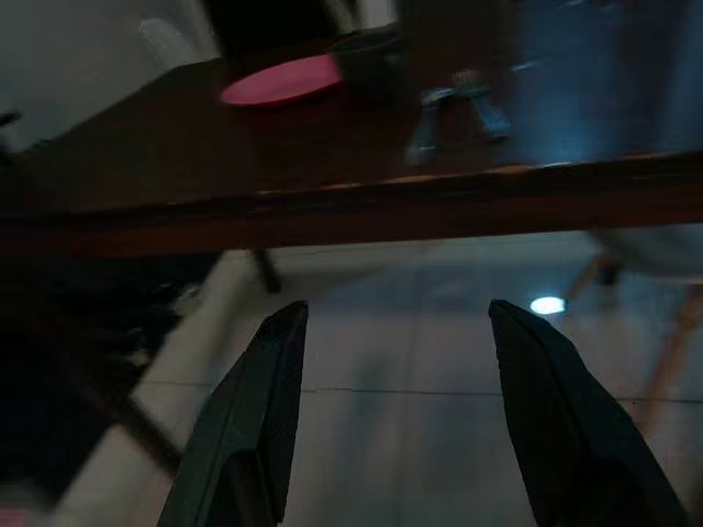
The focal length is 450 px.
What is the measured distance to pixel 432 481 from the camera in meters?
0.83

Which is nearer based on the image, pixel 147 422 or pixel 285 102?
pixel 285 102

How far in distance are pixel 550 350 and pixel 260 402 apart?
5.4 cm

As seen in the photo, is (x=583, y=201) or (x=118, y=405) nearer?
(x=583, y=201)

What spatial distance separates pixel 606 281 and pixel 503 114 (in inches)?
34.48

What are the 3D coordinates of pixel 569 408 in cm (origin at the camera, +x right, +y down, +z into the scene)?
(3.6, 2.5, 7.3)

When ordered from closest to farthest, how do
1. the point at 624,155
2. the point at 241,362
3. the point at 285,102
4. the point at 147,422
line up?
the point at 241,362, the point at 624,155, the point at 285,102, the point at 147,422

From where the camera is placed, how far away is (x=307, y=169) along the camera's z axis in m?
0.39

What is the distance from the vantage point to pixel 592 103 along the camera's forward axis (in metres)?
0.37

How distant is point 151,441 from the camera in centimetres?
82.7

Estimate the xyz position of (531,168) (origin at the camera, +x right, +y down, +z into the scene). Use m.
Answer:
(0.126, -0.062, 0.312)

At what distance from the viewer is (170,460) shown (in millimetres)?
871

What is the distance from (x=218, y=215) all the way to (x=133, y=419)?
0.58m

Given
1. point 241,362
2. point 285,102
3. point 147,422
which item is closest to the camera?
point 241,362

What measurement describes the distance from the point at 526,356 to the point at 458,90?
1.378ft

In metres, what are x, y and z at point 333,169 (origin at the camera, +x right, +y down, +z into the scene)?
(-0.015, -0.074, 0.377)

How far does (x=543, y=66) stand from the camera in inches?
18.27

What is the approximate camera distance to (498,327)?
10.6 centimetres

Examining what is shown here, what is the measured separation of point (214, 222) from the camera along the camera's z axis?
0.41 m

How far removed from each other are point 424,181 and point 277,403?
27.6 centimetres

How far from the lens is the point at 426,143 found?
0.38 meters

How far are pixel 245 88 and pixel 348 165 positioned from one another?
1.265 feet

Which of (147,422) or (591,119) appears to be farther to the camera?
(147,422)
